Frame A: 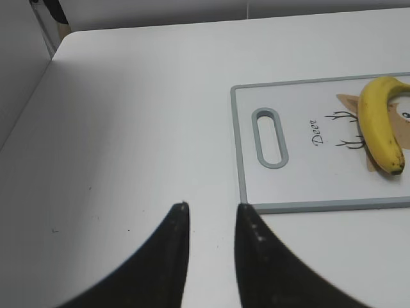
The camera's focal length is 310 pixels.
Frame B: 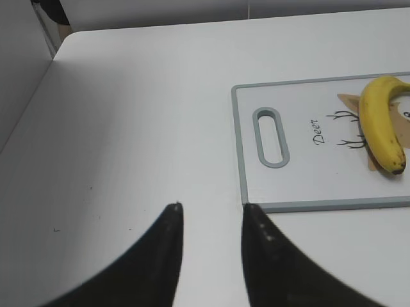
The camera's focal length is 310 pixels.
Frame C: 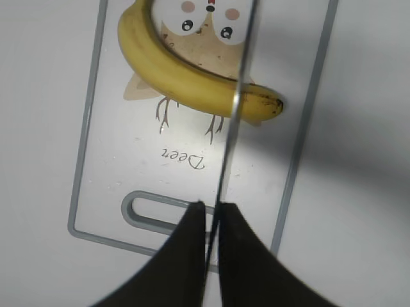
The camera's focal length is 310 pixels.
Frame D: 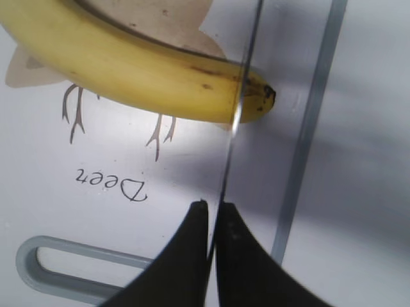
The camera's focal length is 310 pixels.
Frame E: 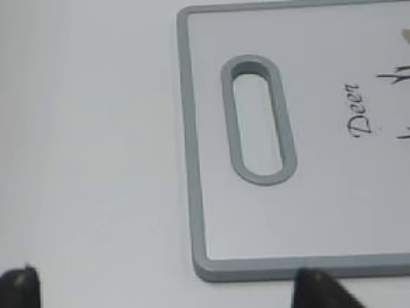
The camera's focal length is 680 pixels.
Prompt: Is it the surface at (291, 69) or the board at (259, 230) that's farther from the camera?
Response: The surface at (291, 69)

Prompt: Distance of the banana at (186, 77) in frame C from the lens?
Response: 0.272m

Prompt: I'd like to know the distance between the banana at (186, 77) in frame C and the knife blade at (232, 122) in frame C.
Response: 0.064m

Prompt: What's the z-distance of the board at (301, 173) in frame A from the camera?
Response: 0.397m

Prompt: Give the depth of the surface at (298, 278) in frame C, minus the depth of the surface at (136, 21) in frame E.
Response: -0.430m

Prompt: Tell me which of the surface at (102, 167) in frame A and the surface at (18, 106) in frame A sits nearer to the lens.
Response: The surface at (102, 167) in frame A

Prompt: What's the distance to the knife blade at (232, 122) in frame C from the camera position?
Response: 0.302m

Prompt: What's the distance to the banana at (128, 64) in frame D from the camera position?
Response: 0.145m

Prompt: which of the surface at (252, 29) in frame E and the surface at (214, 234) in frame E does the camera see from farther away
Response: The surface at (252, 29) in frame E

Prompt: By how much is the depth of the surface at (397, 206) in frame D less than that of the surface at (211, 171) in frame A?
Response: 0.222m

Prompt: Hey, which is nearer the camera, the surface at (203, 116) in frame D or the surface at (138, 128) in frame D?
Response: The surface at (203, 116) in frame D

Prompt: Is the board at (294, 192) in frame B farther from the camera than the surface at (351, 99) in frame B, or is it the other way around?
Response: The surface at (351, 99) in frame B

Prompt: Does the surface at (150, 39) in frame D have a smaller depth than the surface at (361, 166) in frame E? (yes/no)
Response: Yes

